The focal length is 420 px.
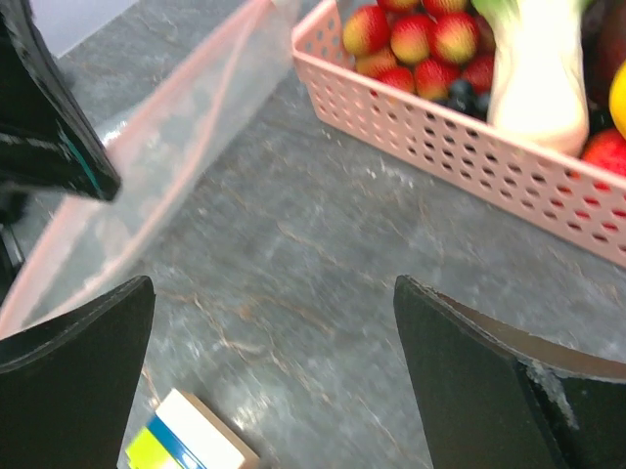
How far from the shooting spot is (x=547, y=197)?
271 millimetres

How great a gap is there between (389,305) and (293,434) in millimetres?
107

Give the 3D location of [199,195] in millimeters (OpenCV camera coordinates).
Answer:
(-104, -35, 379)

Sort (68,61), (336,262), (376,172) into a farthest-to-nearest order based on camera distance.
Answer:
(68,61)
(376,172)
(336,262)

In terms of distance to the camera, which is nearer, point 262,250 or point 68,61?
point 262,250

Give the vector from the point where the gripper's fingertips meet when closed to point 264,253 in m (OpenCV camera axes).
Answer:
(-0.025, -0.002, 0.189)

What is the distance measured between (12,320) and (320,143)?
273 millimetres

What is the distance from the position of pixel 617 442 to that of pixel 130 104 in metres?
0.505

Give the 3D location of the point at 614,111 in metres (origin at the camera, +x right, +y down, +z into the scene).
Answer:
(0.157, -0.064, 0.233)

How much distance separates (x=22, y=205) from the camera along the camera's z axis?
0.419 metres

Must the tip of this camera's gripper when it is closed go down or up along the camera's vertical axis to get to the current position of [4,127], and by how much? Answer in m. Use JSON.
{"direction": "up", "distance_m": 0.060}

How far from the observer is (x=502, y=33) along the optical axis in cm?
28.1

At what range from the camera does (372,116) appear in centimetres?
32.4

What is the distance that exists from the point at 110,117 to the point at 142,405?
32.2 centimetres

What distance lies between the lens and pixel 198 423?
254 millimetres

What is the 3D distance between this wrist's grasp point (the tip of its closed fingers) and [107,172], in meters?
0.104

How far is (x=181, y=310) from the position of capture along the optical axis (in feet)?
1.076

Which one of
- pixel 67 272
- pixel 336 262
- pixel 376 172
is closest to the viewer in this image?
pixel 67 272

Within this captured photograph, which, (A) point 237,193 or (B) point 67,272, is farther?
(A) point 237,193

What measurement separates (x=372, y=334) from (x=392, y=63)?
0.226 m

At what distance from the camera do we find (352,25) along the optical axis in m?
0.342

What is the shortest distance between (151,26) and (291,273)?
409 mm

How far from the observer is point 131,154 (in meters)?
0.199

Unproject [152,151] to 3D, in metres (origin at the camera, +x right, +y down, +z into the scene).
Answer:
(-0.079, -0.041, 0.202)

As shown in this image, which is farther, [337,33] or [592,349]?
[337,33]

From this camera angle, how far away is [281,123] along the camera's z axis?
0.402 m

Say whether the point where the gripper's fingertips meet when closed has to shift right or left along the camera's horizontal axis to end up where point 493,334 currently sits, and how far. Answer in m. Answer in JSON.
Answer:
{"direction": "right", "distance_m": 0.053}
